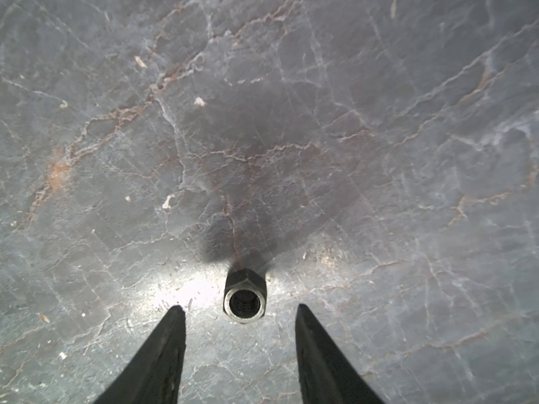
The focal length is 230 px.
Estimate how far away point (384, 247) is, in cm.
11.2
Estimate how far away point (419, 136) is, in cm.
10.0
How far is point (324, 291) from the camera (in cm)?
11.8
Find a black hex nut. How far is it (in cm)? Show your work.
Location: (245, 284)
Endpoints: (224, 294), (266, 298)
Size in pixels = √((266 - 224)² + (298 - 294)²) = 42 px
True size ≈ 2.0 cm
Depth = focal length · true size / size in pixels = 230 · 2.0 / 42 = 11.0 cm
